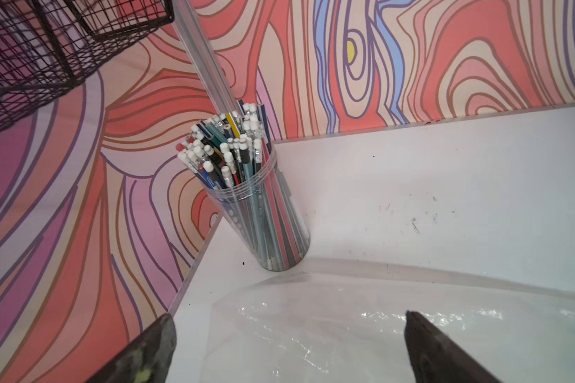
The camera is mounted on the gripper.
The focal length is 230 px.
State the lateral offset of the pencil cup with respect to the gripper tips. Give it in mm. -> left by 32
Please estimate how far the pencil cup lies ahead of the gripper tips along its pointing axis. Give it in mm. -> 143
